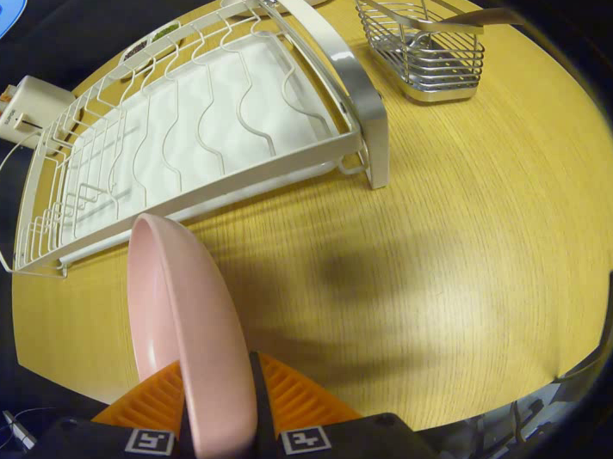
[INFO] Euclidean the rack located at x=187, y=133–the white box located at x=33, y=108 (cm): 35.2
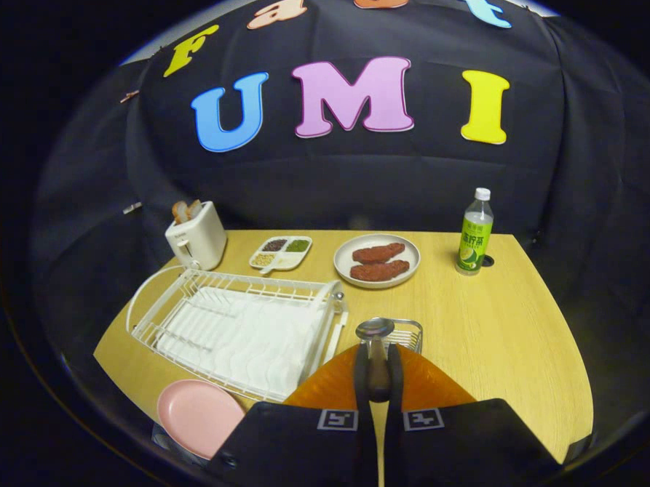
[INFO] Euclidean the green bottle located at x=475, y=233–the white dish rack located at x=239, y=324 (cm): 50.5
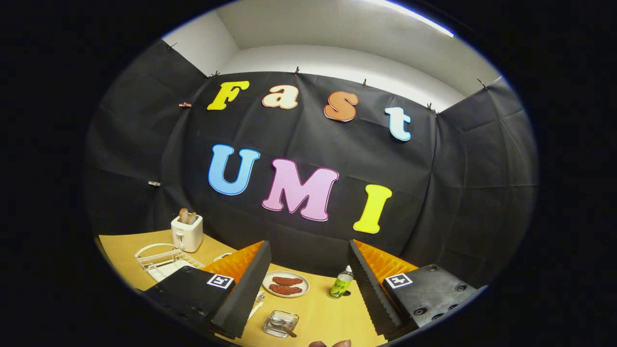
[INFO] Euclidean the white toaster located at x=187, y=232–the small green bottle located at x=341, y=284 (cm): 66.3
